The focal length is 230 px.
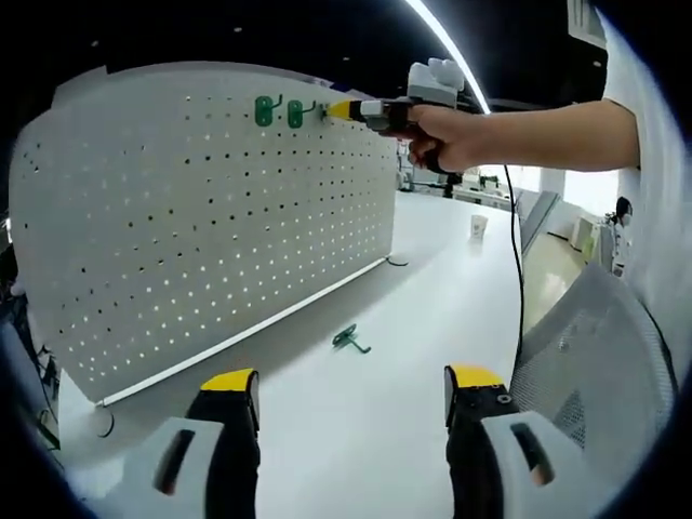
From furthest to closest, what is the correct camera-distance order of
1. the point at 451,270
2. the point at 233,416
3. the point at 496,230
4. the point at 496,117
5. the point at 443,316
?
1. the point at 496,230
2. the point at 451,270
3. the point at 443,316
4. the point at 496,117
5. the point at 233,416

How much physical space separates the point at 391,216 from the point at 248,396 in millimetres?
530

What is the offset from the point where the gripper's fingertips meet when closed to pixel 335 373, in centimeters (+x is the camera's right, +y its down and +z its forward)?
(-1.5, 8.6, 14.0)

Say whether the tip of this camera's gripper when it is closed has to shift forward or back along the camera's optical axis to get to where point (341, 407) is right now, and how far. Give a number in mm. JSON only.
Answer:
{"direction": "forward", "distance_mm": 95}

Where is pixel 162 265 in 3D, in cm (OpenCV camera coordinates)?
(-21.2, 0.1, 19.6)

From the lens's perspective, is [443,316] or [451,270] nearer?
[443,316]

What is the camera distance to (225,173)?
227mm

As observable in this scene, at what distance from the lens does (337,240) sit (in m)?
0.423

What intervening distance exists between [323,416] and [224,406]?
180 millimetres

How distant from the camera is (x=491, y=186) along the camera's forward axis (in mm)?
3255

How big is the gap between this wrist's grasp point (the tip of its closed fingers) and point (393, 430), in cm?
14.6

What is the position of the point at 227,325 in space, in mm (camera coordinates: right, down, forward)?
(-175, 88, 286)

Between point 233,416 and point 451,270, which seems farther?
point 451,270

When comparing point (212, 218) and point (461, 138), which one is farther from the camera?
point (212, 218)

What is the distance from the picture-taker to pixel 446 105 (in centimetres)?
21.4

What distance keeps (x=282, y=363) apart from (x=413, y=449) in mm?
195

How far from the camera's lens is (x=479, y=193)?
3.068m

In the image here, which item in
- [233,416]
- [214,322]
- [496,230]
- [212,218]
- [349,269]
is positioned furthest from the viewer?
[496,230]

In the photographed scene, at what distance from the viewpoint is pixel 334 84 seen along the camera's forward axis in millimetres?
3076

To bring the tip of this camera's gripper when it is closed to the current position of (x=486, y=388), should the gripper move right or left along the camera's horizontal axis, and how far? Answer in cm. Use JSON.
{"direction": "right", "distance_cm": 6.2}

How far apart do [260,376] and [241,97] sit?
1.151ft

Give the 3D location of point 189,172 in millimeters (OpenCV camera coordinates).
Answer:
(-177, -102, 193)

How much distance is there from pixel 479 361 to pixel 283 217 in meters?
0.351

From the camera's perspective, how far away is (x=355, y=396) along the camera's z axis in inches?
9.16

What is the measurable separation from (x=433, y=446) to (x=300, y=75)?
3.775 meters

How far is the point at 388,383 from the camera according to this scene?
0.249 metres

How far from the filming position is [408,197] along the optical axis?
5.565ft
